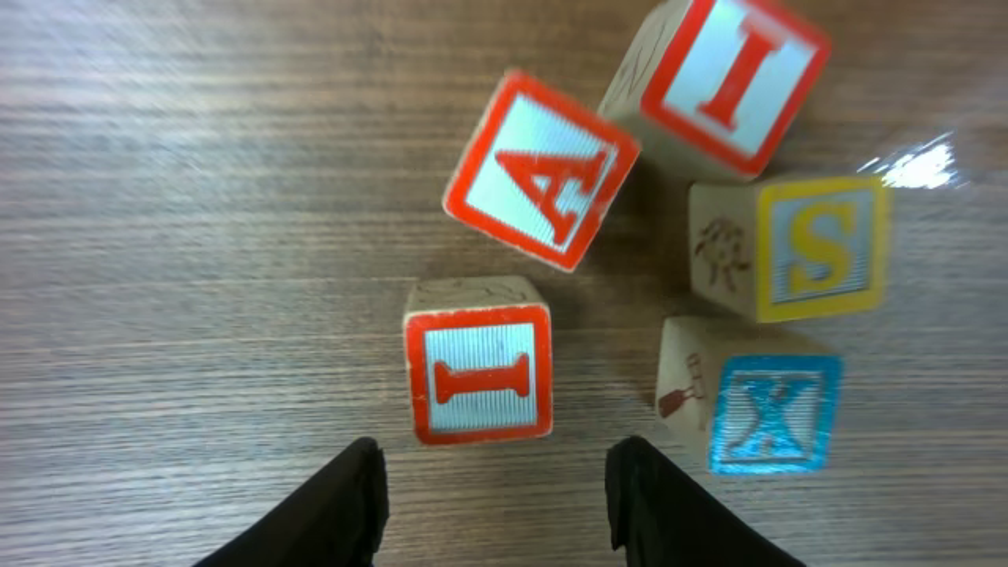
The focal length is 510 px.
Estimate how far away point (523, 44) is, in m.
0.120
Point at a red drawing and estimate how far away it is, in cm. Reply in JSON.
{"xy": [509, 377], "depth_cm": 10.6}
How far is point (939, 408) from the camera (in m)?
0.155
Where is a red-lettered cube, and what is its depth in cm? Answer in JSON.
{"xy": [726, 57], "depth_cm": 9.6}
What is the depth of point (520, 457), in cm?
14.4
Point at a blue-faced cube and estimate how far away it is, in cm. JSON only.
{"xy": [747, 392], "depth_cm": 11.3}
